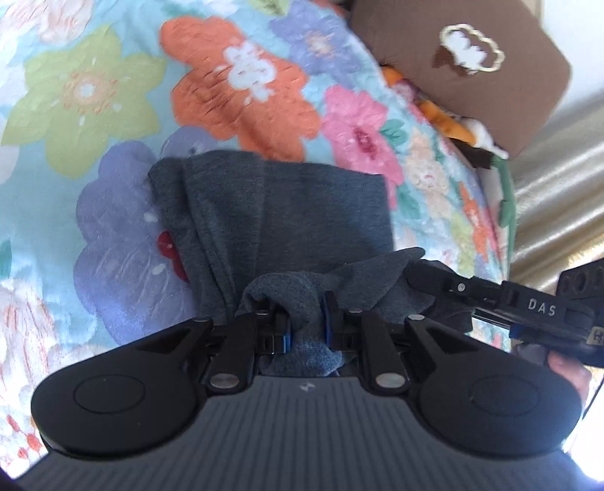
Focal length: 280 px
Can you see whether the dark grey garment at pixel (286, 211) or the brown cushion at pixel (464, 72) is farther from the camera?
The brown cushion

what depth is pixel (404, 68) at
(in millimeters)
Around 426 millimeters

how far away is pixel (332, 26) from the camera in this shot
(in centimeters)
Around 32.7 centimeters

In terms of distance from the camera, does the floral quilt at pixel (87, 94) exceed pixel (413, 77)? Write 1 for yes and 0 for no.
0

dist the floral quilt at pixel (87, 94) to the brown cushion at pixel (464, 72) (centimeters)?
Around 57.6 centimeters

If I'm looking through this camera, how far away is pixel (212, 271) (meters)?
Around 0.151 meters

